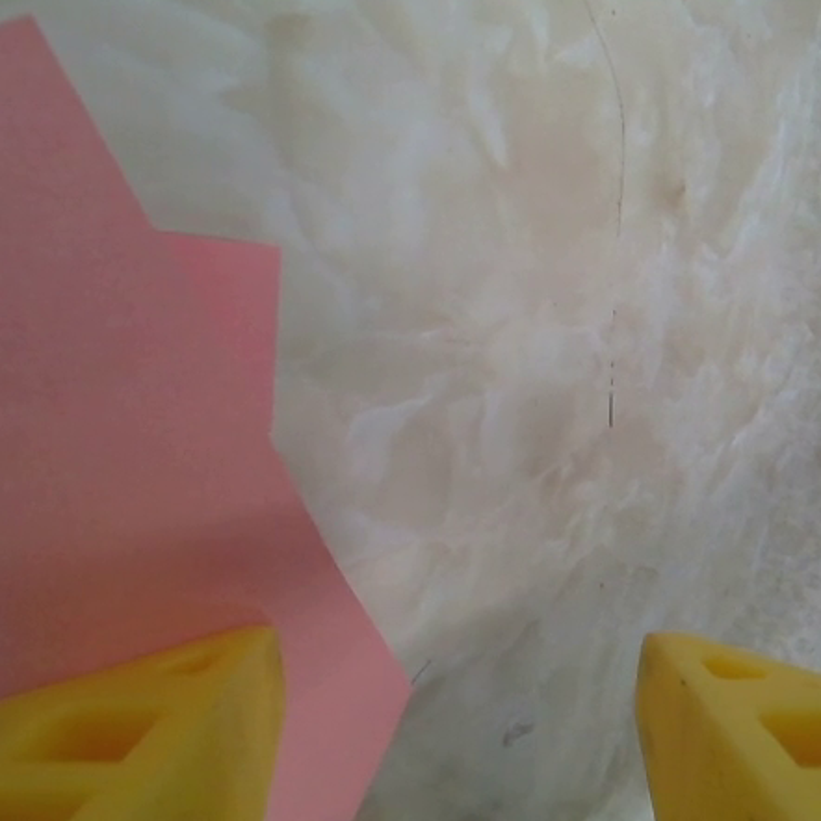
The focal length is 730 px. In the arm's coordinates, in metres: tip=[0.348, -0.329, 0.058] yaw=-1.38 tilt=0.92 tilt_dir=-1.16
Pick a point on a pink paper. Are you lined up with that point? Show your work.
Pink paper: pixel (32, 299)
Going straight down, the gripper lands at: (263, 566)
Error right in the image ≈ -0.031 m
Error up in the image ≈ 0.048 m
Image right, in the arm's axes = (cos(yaw), sin(yaw)) = (cos(-1.38), sin(-1.38)) = (0.190, -0.982)
Image up, in the arm's axes = (-sin(yaw), cos(yaw)) = (0.982, 0.190)
Move = error right × image right + error up × image up = -0.031 × (0.190, -0.982) + 0.048 × (0.982, 0.190) = (0.041, 0.040) m
Target = tip + move = (0.348, -0.329) + (0.041, 0.040) = (0.389, -0.289) m
Distance to move = √(0.041² + 0.040²) = 0.057 m
Lined up (within 0.02 m)? 0.057 ≥ 0.02, so no
